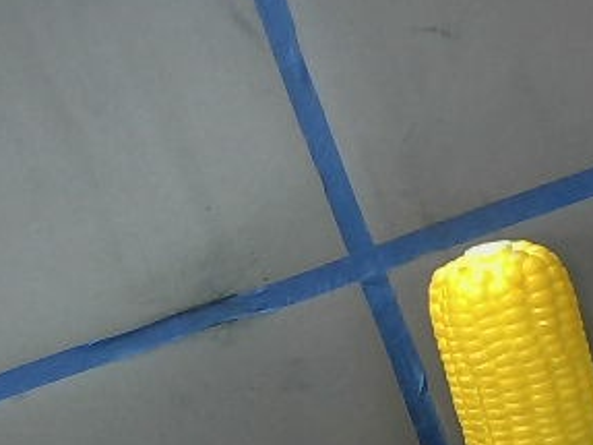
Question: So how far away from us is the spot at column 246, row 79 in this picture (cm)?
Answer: about 35.8 centimeters

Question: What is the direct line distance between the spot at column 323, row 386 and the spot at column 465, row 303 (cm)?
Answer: about 7.7 centimeters

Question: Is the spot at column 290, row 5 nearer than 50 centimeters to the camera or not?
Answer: yes

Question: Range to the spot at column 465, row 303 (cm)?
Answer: about 31.1 centimeters

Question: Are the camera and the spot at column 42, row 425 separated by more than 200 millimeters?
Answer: yes

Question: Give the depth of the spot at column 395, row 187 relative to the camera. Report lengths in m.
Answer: about 0.354 meters

